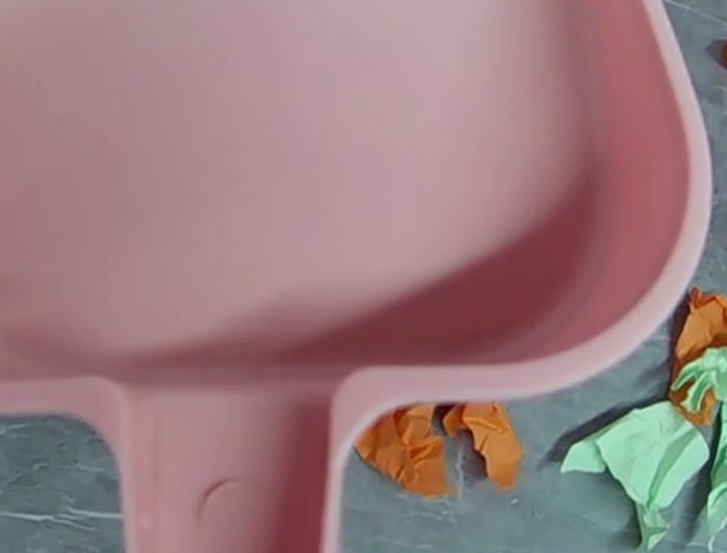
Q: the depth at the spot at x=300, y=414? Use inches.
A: 2.8
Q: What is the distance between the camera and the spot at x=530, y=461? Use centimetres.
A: 36.0
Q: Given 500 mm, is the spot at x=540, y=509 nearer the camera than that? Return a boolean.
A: True
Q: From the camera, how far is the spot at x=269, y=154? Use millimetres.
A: 115
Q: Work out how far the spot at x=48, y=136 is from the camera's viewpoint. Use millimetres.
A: 113
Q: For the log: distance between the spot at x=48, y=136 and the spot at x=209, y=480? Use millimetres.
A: 75
